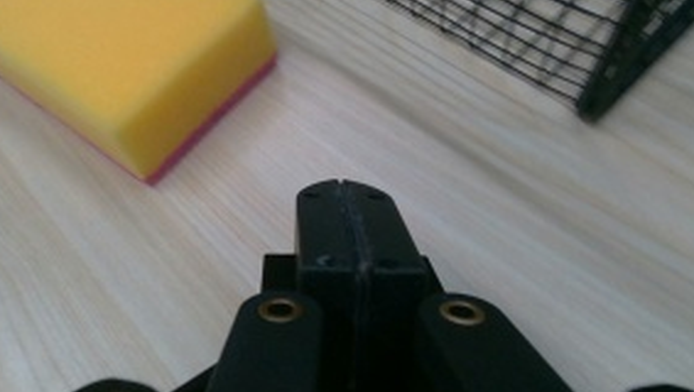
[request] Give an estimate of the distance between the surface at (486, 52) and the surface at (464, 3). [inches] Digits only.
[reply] 1.0
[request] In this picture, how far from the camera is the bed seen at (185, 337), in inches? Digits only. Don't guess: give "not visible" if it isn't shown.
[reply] not visible
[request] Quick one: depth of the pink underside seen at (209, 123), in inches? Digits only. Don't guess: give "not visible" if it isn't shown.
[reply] 7.1
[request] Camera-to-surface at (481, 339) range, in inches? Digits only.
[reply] 2.6
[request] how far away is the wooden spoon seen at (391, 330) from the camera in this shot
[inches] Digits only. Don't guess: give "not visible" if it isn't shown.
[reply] not visible
